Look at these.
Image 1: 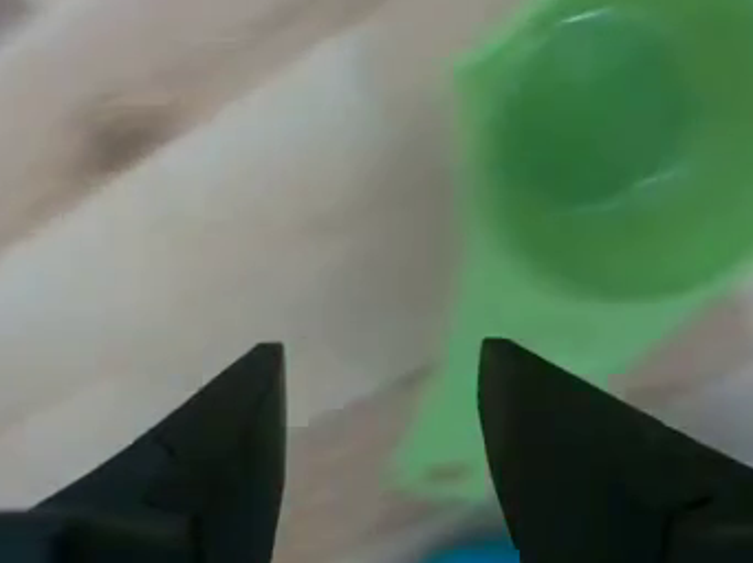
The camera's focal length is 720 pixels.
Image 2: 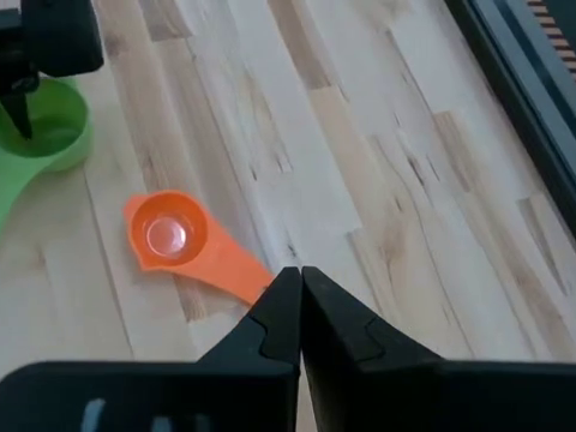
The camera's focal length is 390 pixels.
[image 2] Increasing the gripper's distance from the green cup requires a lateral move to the right.
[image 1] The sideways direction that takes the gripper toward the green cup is right.
